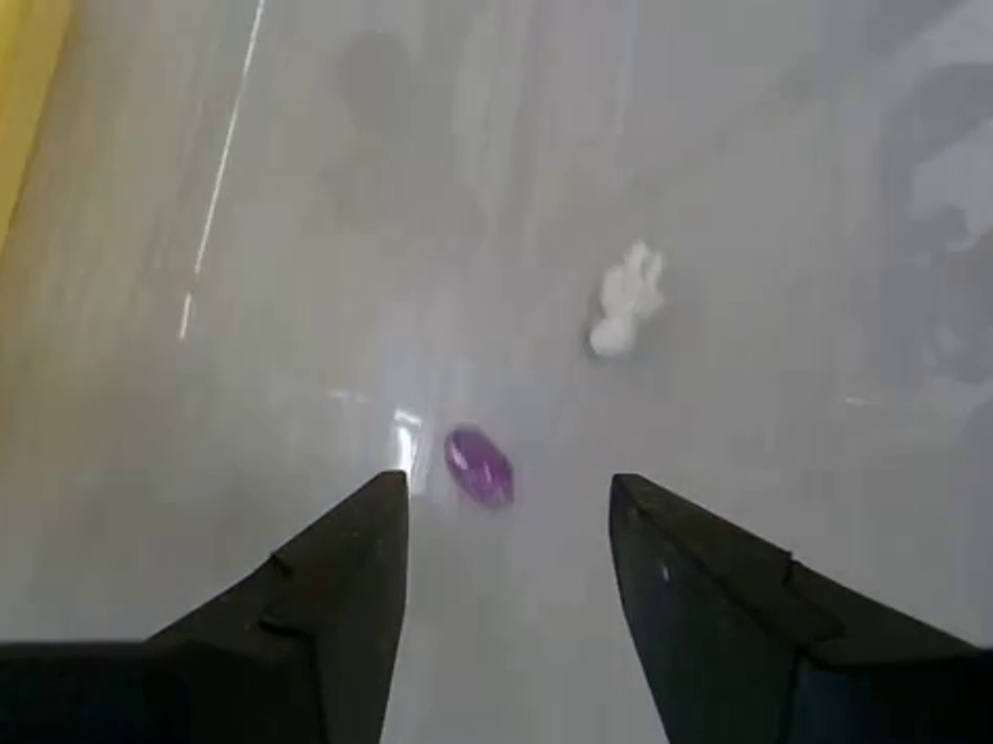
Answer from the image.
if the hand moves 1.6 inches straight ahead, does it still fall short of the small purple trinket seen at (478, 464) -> yes
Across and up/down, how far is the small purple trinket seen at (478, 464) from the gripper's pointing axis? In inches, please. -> left 0.1, down 1.2
